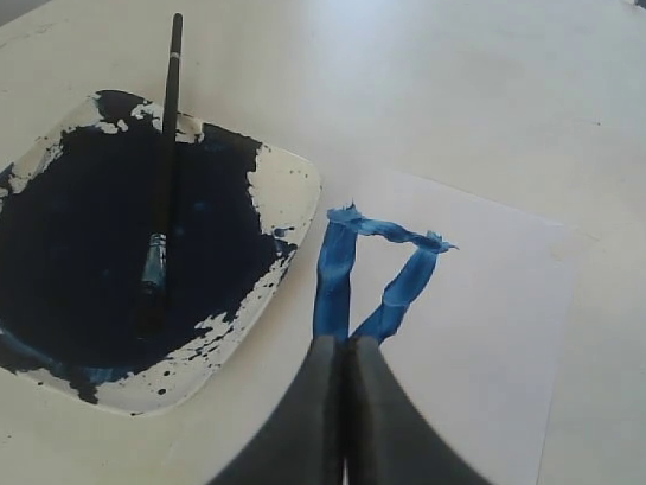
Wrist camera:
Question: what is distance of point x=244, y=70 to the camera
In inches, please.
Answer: 22.5in.

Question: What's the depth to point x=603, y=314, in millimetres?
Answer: 407mm.

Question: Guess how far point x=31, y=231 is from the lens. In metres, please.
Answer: 0.435m.

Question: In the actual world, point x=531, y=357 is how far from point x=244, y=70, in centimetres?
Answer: 37.4cm.

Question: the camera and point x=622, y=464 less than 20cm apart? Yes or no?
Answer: No.

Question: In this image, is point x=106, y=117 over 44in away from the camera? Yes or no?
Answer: No.

